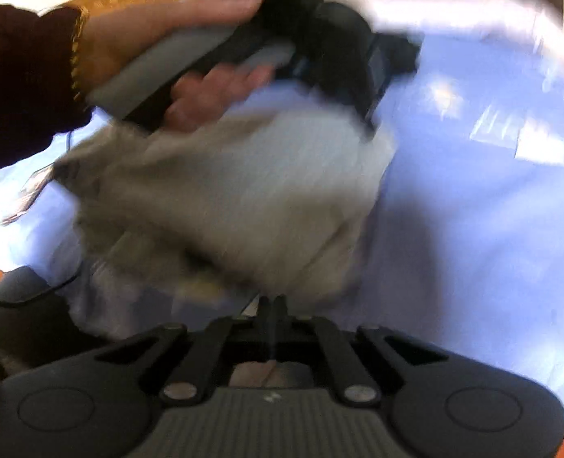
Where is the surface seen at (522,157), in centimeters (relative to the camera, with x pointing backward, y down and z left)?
(-27.5, -8.8, -29.0)

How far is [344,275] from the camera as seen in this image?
21.9 centimetres

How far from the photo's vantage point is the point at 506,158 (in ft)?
0.918

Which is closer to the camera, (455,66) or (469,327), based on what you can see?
(469,327)

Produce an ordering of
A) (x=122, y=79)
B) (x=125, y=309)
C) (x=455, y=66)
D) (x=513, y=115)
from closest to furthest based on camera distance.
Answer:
(x=122, y=79) < (x=125, y=309) < (x=513, y=115) < (x=455, y=66)

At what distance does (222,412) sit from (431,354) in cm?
5.5

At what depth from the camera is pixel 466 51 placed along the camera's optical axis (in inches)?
20.98

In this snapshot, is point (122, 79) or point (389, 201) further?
point (389, 201)

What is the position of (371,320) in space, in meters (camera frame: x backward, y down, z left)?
(-0.190, 0.061, -0.060)

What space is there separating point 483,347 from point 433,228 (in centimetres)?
10.9

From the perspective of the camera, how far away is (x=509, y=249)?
0.202 m

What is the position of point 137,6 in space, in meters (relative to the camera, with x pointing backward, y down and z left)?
(-0.104, -0.107, 0.068)

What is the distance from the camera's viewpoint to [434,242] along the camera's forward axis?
224 mm

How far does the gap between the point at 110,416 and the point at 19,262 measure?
46.9 centimetres

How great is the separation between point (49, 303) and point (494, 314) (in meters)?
0.427

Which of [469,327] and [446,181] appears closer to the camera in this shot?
[469,327]

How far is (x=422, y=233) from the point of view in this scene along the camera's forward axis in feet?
0.762

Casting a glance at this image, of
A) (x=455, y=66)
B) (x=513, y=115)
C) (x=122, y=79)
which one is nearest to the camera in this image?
(x=122, y=79)

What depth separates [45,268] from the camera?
1.012 ft

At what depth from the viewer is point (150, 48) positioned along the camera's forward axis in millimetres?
113

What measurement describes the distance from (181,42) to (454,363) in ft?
0.514

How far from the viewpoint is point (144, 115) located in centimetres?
12.1

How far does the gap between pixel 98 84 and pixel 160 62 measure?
3.5 centimetres
